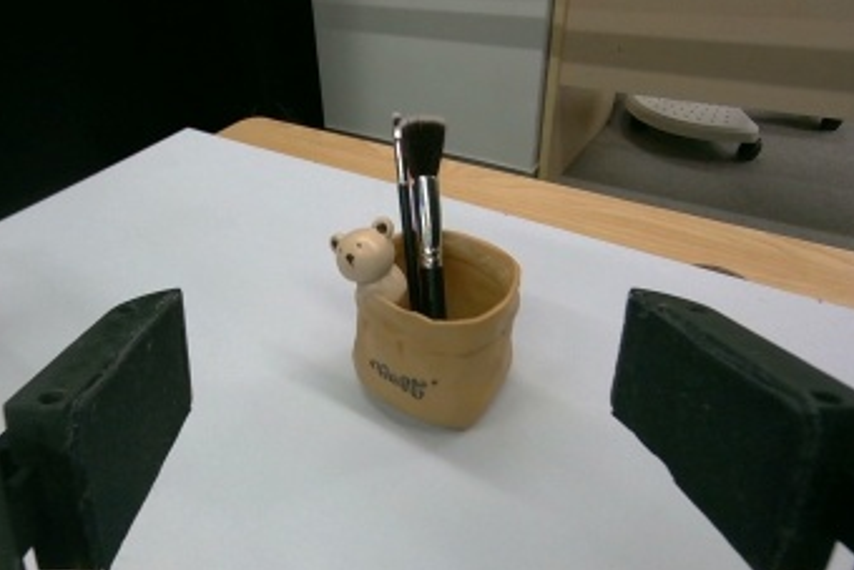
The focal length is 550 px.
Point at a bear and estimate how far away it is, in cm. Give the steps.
Position in the image: (362, 247)
Edge pixels: (340, 271), (394, 258)
Size in pixels = √((394 − 340)² + (271 − 258)²) = 56 px
Real size ≈ 2.5 cm
Distance = focal length × real size ÷ size in pixels = 550 × 2.5 ÷ 56 = 24.6 cm
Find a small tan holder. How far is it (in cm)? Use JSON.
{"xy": [430, 365], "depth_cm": 24.9}
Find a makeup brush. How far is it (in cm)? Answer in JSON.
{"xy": [423, 129], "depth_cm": 27.0}
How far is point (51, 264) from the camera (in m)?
0.443
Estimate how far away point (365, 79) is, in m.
1.711
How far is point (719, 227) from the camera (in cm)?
41.8
